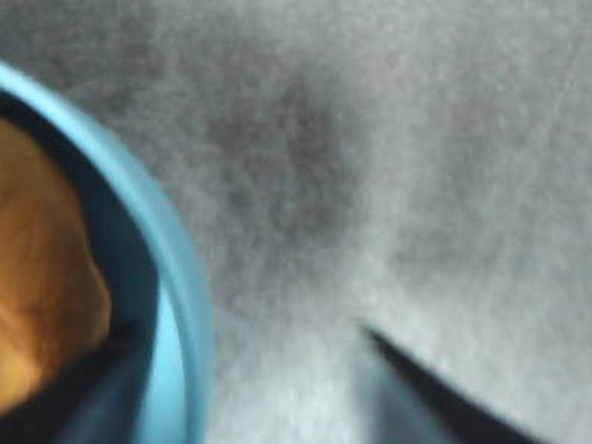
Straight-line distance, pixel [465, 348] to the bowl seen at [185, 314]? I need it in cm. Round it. I'd say 8 centimetres.
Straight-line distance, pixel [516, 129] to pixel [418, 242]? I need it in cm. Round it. I'd say 3 centimetres.
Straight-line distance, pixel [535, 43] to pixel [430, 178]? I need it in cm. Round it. I'd say 4 centimetres.
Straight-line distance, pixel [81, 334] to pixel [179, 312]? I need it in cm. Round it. I'd say 4 centimetres.
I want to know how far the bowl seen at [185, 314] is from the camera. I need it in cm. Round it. Its depth is about 10 centimetres.
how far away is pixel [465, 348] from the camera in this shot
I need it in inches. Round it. Maybe 6 inches.
